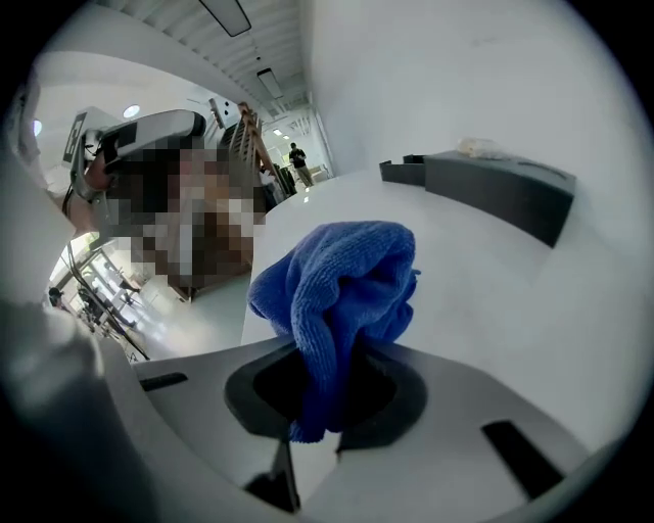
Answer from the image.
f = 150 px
### Ranking pixel 464,221 and pixel 273,273 by distance from the camera, which comes out farther?
Pixel 464,221

### Is the distance from the camera to pixel 253,123 greater than the distance to pixel 385,243? Answer yes or no.
Yes

### How much extra depth does pixel 444,180 have over pixel 338,315? Round it. Spell it out.
Thirteen centimetres

